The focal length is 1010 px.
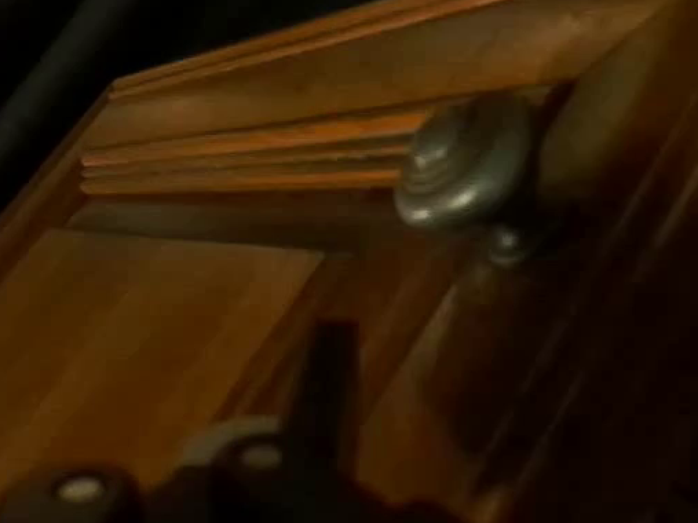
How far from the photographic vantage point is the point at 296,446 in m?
0.121

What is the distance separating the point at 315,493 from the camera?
0.357 ft

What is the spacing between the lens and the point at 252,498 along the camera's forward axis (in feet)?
0.360

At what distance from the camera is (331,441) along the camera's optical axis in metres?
0.129

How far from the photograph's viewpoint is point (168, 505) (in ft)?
0.383

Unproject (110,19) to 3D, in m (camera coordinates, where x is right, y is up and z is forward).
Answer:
(-0.215, 0.220, 0.938)

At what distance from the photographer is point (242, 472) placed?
0.375 feet

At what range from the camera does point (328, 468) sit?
0.379ft

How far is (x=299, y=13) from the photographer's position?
1008mm

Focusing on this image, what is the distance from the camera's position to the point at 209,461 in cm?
11.8
